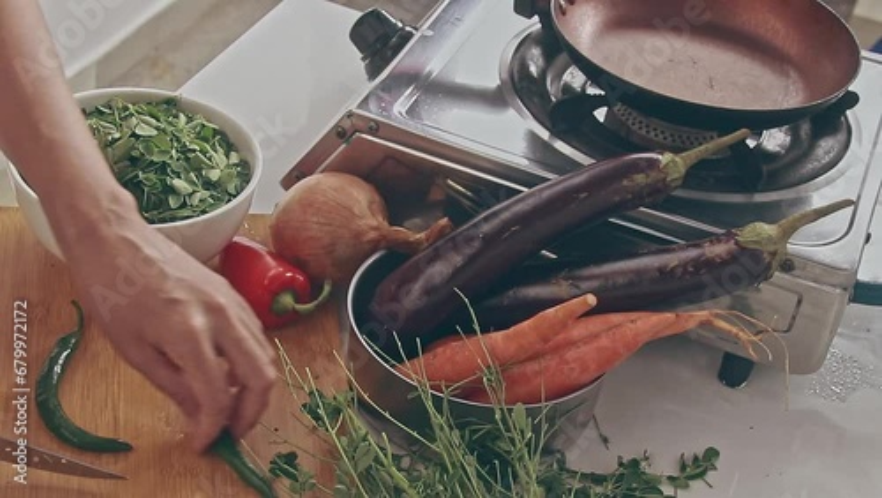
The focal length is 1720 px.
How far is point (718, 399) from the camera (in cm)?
103.5
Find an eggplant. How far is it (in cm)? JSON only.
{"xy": [515, 239], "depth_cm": 95.4}
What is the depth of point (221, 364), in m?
0.838
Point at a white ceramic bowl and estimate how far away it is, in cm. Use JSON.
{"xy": [179, 232], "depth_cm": 97.6}
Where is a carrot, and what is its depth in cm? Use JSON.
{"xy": [597, 354], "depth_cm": 93.8}
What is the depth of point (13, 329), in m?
0.985
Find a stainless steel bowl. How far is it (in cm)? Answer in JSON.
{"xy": [404, 389], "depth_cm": 92.0}
